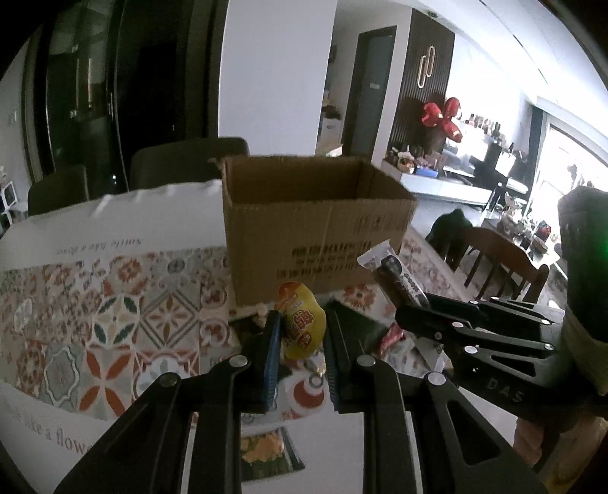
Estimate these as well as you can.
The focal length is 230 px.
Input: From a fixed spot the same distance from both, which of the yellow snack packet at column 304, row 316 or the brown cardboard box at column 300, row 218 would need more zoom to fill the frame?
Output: the yellow snack packet
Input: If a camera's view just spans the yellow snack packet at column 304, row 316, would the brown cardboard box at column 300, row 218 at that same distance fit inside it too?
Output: no
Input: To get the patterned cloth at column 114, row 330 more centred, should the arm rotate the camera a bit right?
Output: no
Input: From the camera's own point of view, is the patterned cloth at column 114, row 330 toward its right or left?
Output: left
